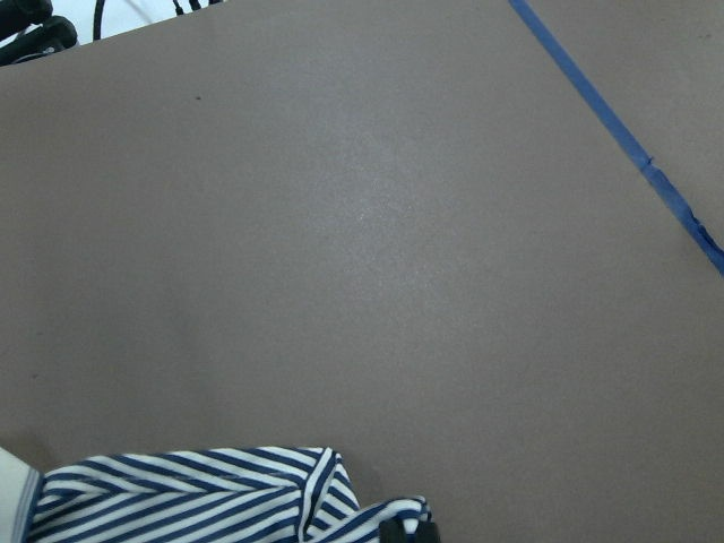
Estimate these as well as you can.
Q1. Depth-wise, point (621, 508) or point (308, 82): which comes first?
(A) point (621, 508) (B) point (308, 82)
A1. A

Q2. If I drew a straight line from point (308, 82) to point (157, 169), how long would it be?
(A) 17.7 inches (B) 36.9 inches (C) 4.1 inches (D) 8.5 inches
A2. C

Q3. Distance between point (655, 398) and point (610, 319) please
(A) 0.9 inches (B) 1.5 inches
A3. B

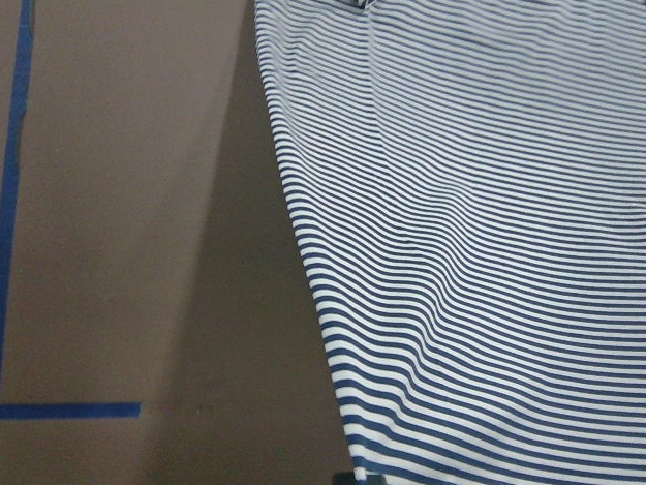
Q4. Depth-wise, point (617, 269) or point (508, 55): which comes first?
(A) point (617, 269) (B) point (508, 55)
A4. A

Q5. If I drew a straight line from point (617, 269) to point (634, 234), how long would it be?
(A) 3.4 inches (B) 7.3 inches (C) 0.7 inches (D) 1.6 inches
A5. D

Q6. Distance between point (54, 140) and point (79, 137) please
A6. 0.6 inches

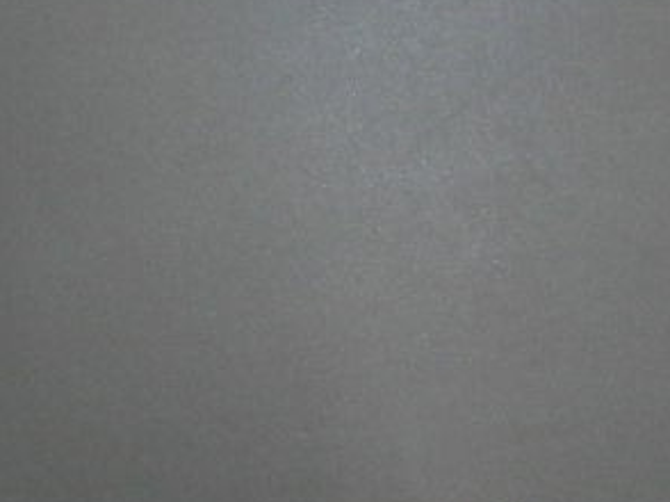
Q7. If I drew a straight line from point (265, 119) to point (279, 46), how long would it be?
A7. 1.0 inches

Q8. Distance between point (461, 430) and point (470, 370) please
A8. 0.7 inches

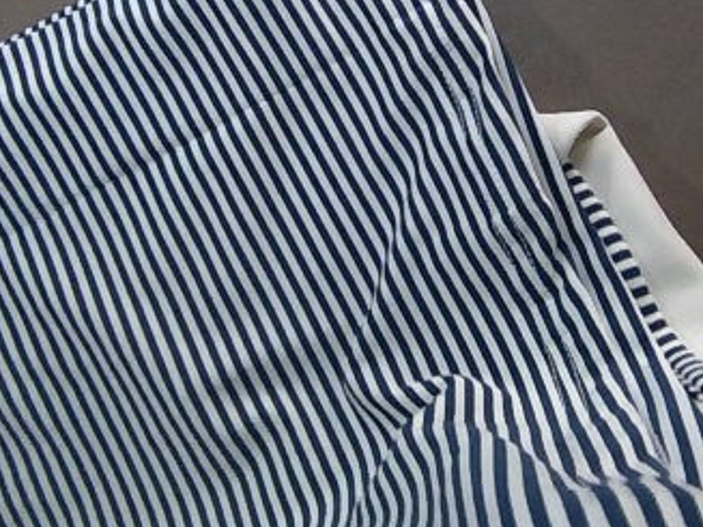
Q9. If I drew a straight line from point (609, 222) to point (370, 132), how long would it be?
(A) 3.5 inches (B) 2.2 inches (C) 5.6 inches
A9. A

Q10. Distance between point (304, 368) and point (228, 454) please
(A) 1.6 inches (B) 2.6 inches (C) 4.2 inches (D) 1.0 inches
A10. A

